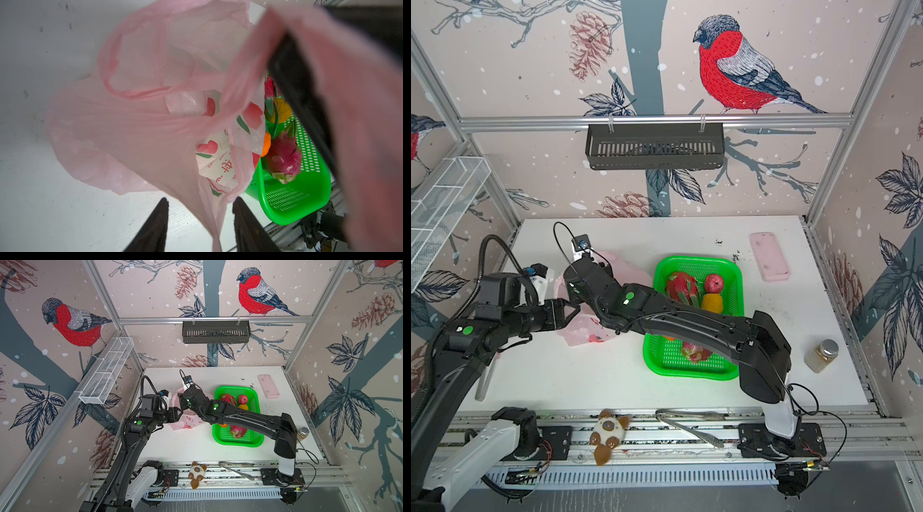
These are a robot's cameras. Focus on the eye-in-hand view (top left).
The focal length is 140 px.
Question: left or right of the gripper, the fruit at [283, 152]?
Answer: It's right for the fruit at [283, 152].

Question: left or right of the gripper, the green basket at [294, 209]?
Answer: It's right for the green basket at [294, 209].

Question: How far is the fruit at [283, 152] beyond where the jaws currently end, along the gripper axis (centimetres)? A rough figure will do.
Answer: 21 centimetres in the pointing direction.

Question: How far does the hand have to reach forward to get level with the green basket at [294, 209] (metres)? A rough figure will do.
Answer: About 0.13 metres, forward only.

